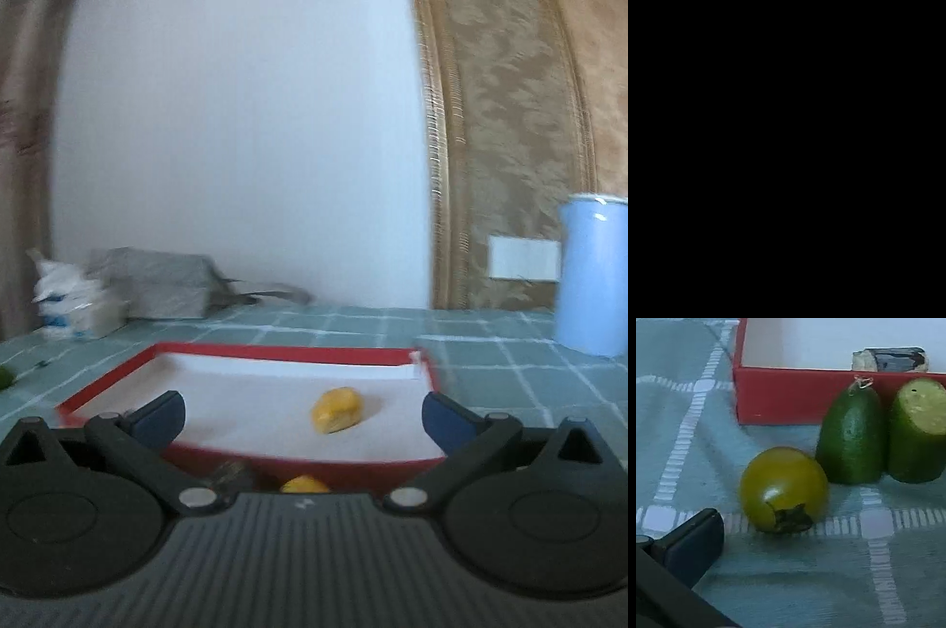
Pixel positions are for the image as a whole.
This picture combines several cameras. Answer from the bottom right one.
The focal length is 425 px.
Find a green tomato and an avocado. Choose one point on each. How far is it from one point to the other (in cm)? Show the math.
Green tomato: at (783, 489), depth: about 14.9 cm
Avocado: at (850, 434), depth: about 18.2 cm
Gap across the image: about 3.0 cm
Depth gap = 18.2 - 14.9 = 3.3 cm
Straight-line distance = sqrt(gap across the image^2 + depth gap^2) = sqrt(3.0^2 + 3.3^2) = 4.5 cm
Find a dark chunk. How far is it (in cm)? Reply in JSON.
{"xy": [889, 360], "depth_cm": 22.2}
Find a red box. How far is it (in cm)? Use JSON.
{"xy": [788, 401], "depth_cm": 21.5}
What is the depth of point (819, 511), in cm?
15.7
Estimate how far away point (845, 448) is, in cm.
18.3
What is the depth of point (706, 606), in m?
0.069
